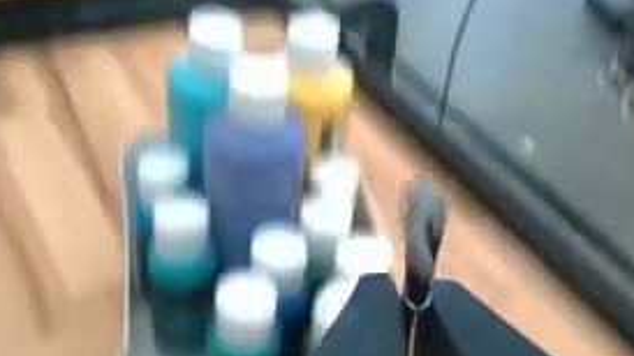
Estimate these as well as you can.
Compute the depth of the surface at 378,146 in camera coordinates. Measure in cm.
about 60.9 cm
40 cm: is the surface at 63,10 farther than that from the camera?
yes
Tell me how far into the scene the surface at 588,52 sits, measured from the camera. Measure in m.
about 2.723 m
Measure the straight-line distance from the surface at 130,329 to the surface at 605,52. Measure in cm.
about 268.8 cm
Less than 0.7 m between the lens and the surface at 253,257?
yes
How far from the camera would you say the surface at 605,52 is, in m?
about 2.735 m
